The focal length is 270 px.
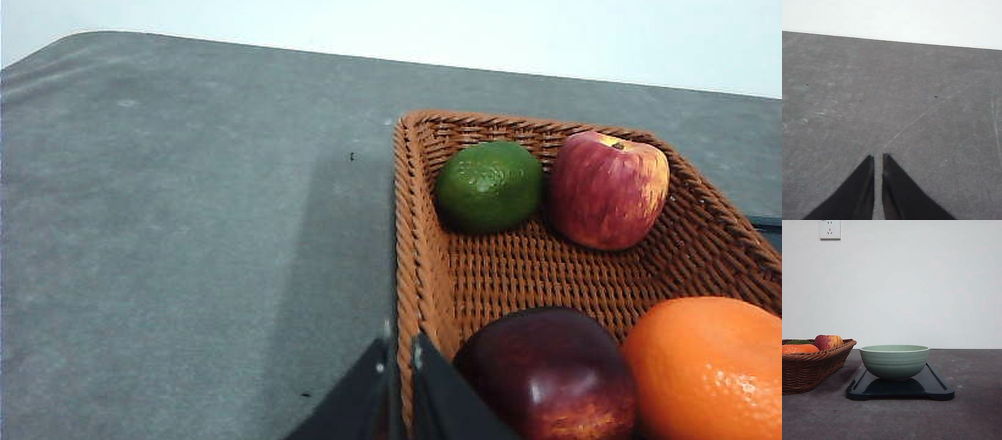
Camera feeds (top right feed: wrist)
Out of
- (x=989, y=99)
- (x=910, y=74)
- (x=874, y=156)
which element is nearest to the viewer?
(x=874, y=156)

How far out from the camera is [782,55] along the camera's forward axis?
555 mm

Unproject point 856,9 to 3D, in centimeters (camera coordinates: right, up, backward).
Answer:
(-9.1, 25.6, -66.4)

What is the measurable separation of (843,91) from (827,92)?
0.027 meters

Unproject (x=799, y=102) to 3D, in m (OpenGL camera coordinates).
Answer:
(-0.143, 0.012, -0.408)

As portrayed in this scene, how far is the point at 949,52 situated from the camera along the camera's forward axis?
0.665 meters

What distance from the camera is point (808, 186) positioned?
0.275 m

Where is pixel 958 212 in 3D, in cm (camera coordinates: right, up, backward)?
(6.4, -9.9, -26.9)

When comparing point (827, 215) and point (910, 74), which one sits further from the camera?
point (910, 74)

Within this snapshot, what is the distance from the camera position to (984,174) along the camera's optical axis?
317 millimetres

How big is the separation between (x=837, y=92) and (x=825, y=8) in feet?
1.083

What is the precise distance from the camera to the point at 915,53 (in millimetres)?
640

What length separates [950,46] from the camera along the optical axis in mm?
703

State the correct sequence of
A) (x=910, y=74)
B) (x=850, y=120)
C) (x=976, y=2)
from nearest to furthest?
(x=850, y=120) < (x=910, y=74) < (x=976, y=2)

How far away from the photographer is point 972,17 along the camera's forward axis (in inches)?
26.34

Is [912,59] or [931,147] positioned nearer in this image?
[931,147]

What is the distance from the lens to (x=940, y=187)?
0.962 ft

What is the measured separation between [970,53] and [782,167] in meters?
0.532

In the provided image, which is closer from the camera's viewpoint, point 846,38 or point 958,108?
point 958,108

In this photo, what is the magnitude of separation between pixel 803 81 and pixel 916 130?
0.736ft

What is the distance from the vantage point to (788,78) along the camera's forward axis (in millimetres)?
470

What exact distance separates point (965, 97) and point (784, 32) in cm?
50.4

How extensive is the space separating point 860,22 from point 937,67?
0.814 ft
